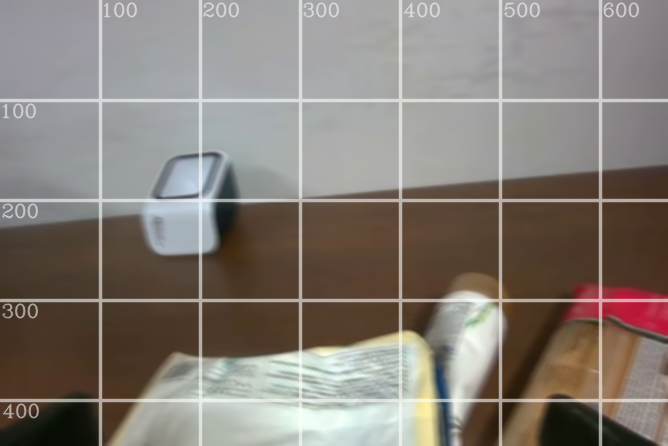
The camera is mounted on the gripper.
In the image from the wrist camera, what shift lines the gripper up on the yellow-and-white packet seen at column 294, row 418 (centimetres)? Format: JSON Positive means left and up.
{"left_cm": 1.3, "up_cm": -11.4}
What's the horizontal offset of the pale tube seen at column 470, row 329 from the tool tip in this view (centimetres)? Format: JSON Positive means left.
{"left_cm": -9.6}
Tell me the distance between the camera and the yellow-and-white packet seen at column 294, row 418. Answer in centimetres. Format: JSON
{"estimate_cm": 24.6}
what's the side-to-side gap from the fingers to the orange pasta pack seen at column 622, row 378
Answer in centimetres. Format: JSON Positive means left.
{"left_cm": -17.6}
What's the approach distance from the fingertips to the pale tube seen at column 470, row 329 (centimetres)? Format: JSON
{"estimate_cm": 17.0}
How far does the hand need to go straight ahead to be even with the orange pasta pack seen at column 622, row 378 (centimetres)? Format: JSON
{"estimate_cm": 13.6}
